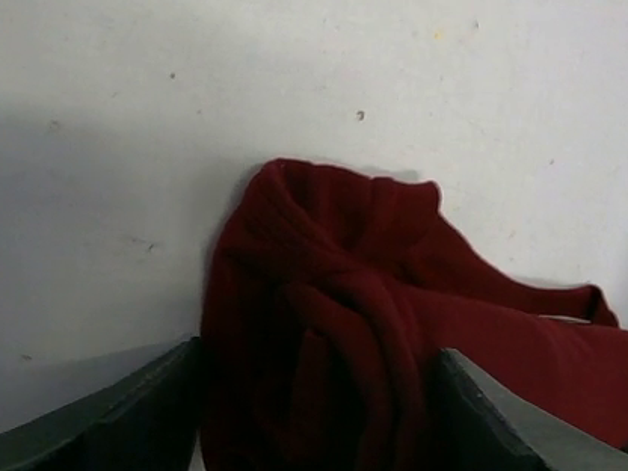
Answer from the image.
(1) At what distance from the camera does the cloth located at (x=326, y=406) appear, in centimeters? Roughly is fine.
Solution: roughly 13 cm
(2) Quick check: how far is pixel (x=186, y=177) from the cloth located at (x=326, y=406), in centimeters? Roughly is fine.
Solution: roughly 6 cm
(3) depth of pixel (x=112, y=286)
(Unit: centimeters) Roughly is fine.
Solution: roughly 14 cm
(4) Range to pixel (x=186, y=177), in centimeters? Roughly is fine.
Solution: roughly 15 cm
(5) How far into the scene is pixel (x=174, y=9), counting from the camera, in centimeters? Roughly is fine.
Solution: roughly 14 cm
(6) Can you estimate how far pixel (x=310, y=41) is from pixel (x=112, y=286), in centimeters? Roughly is fine.
Solution: roughly 8 cm
(7) From this vantage point, how far off is pixel (x=74, y=446), in centimeters? Roughly is fine.
Solution: roughly 8 cm
(8) Which sits in front relative to the camera, pixel (x=613, y=195) or pixel (x=310, y=41)?
Solution: pixel (x=310, y=41)
